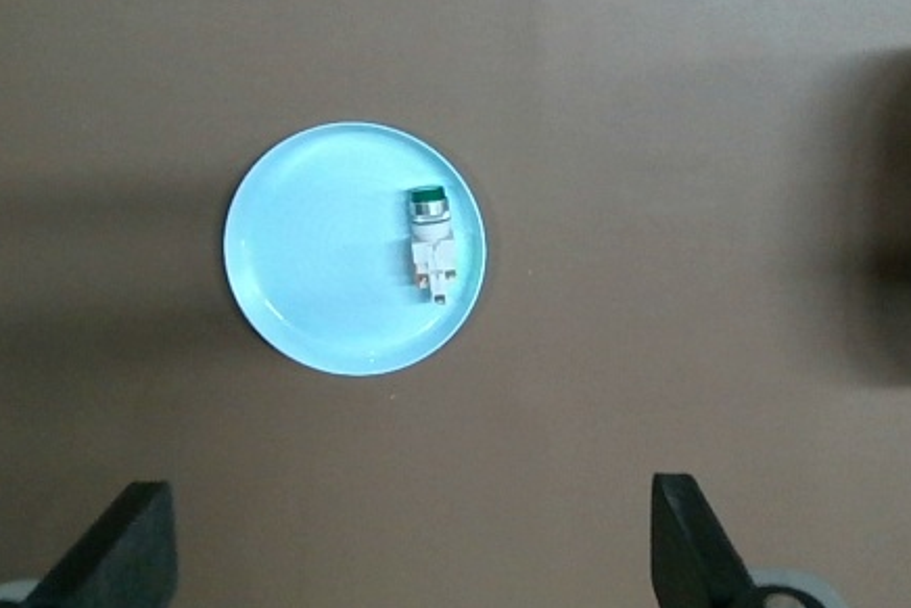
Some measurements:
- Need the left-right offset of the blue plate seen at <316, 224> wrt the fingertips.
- Left 9.8 centimeters.
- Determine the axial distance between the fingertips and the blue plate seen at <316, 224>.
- Around 41.5 centimeters.
